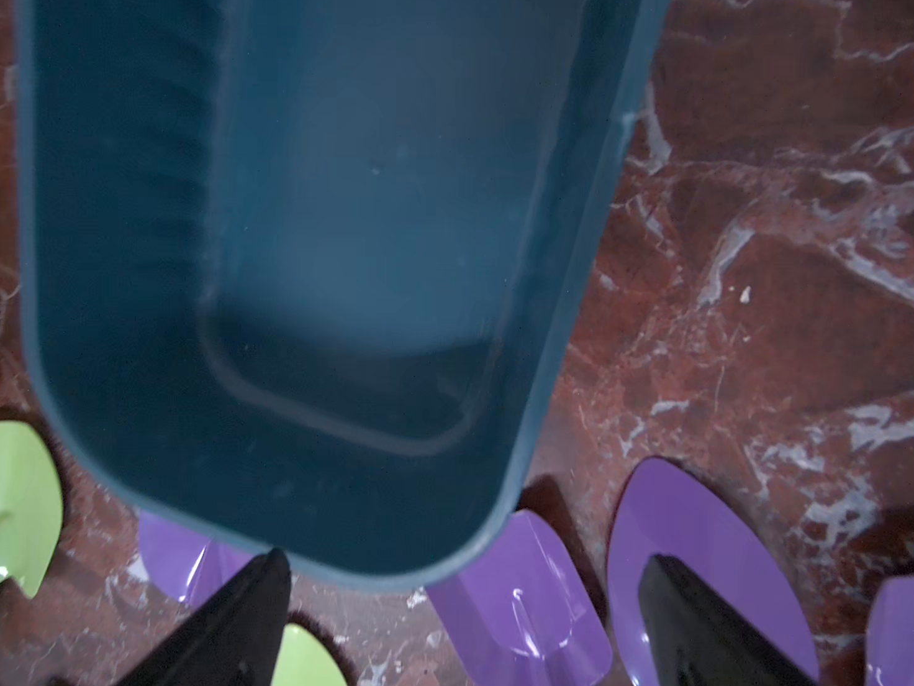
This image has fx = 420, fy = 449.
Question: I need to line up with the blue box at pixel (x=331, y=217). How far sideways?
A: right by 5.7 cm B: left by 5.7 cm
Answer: B: left by 5.7 cm

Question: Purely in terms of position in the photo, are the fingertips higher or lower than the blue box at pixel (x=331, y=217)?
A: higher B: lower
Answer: B: lower

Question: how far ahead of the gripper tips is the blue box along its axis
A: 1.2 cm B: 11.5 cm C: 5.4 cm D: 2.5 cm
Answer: B: 11.5 cm

